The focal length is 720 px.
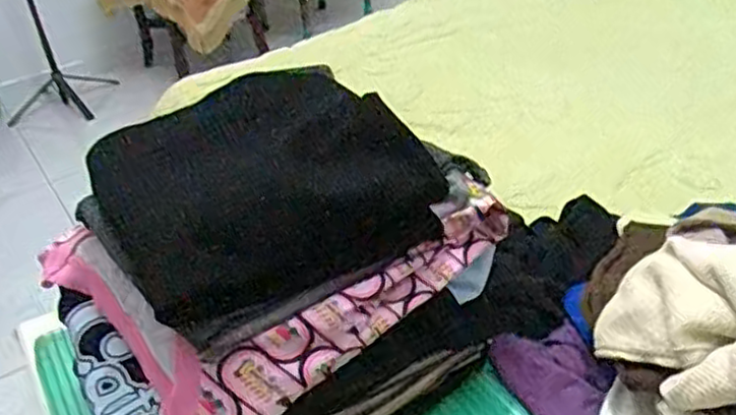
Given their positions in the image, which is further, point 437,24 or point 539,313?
point 437,24

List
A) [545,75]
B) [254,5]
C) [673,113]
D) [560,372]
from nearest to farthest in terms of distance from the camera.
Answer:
[560,372], [673,113], [545,75], [254,5]

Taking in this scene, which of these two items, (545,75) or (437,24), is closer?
(545,75)

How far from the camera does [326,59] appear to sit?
135.0cm

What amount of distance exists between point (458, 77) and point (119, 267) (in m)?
0.861

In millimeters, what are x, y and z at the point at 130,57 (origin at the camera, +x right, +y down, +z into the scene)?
(-706, -446, 2148)

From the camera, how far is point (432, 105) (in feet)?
4.032

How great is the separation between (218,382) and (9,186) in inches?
62.99

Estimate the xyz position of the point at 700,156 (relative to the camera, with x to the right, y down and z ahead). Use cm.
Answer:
(47.6, -7.3, 103.2)

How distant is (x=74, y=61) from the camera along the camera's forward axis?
6.803ft

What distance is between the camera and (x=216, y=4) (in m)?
1.985

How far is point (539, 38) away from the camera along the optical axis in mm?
1408

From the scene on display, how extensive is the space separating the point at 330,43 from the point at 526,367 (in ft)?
2.972

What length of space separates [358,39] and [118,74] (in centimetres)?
106.6

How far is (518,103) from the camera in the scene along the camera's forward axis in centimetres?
122.2

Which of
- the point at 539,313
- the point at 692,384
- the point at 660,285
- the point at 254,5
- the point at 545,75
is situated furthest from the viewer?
the point at 254,5

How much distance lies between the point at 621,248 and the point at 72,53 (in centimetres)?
182.4

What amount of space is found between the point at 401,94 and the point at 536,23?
39.4 centimetres

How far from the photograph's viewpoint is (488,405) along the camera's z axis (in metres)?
0.645

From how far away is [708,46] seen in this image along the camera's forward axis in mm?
1302

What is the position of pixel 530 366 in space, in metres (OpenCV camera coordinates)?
(0.153, 0.150, 0.681)

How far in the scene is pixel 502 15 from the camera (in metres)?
1.481

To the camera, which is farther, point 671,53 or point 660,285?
point 671,53
